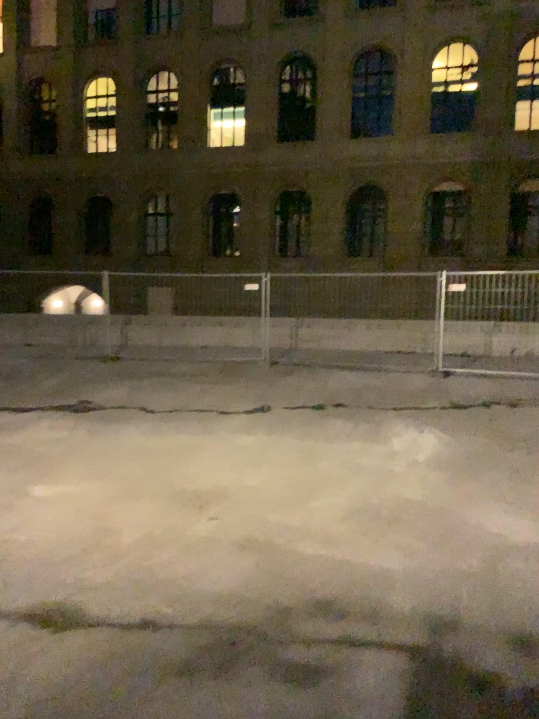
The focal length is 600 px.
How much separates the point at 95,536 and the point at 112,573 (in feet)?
1.81

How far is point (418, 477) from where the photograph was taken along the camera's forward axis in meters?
4.94

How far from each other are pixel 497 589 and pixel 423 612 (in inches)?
19.1

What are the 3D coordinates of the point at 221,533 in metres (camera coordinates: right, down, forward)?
(-0.31, 1.21, 4.00)

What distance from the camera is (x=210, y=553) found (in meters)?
3.70

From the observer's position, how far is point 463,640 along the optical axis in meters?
2.72

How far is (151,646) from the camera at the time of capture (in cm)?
272

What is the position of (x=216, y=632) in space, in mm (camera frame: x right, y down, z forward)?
(-246, 1320, 2834)

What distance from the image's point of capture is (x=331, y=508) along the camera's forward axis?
14.6 feet

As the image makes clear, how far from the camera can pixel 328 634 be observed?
2789 mm

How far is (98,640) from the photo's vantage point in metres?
2.77

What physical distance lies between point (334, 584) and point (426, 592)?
0.49 meters

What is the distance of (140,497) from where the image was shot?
465 cm

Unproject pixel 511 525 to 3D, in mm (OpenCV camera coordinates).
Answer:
(1621, 1159, 4020)

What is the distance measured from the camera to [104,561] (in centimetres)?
358
